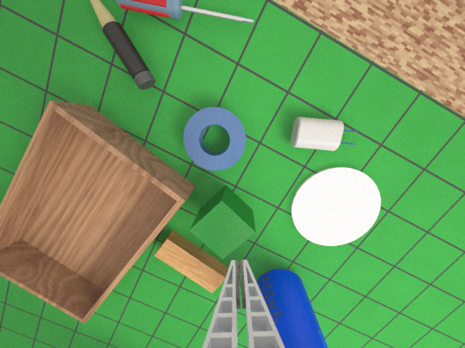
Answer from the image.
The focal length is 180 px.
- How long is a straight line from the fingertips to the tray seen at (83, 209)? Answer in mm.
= 224
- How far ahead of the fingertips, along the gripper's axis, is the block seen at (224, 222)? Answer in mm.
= 52
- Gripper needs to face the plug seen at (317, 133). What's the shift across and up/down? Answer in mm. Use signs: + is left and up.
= (-78, 89)
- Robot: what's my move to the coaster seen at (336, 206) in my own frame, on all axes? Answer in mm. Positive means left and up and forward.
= (-117, 5, 90)
